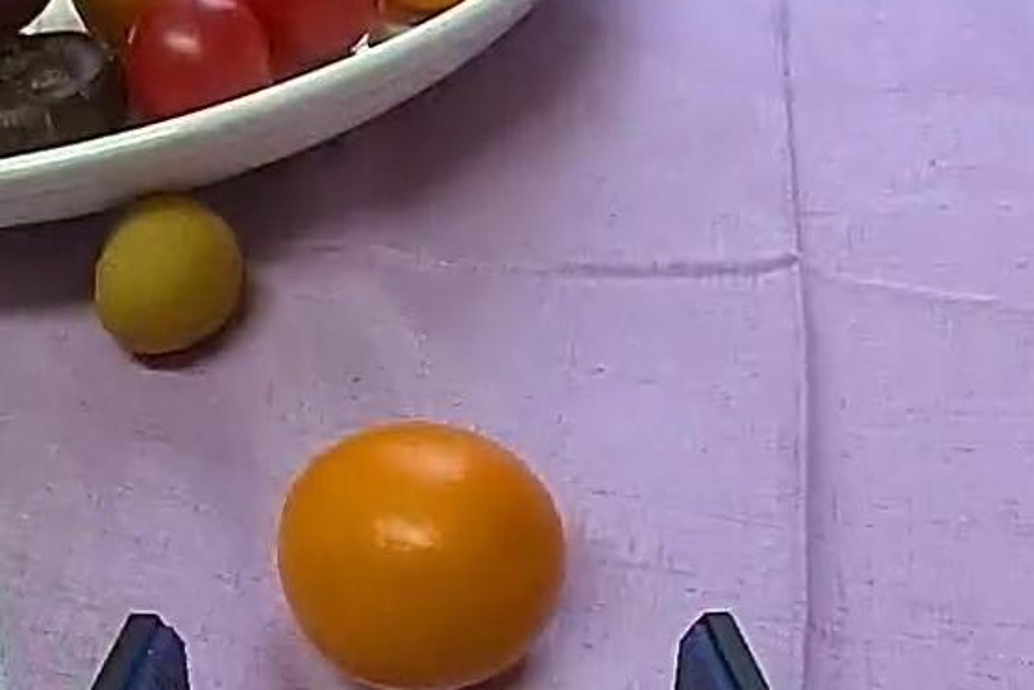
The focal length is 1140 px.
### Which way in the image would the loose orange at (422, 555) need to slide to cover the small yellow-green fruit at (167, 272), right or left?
left

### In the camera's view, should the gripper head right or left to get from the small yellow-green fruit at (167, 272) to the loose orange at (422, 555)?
right

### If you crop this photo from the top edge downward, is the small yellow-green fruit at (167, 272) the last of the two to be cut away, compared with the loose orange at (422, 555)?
no

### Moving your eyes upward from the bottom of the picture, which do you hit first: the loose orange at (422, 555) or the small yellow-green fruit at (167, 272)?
the loose orange

